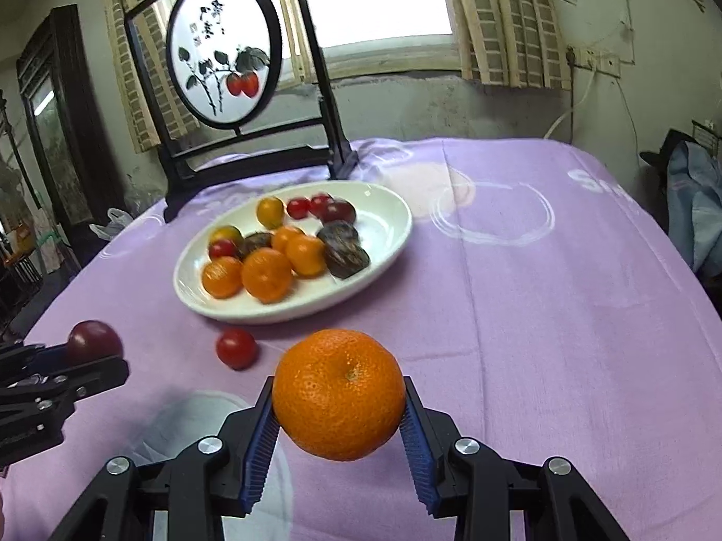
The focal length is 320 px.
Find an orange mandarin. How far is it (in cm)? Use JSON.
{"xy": [339, 392], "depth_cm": 9.5}
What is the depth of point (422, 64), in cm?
79.5
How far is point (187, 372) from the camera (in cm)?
25.0
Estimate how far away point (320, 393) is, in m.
0.095
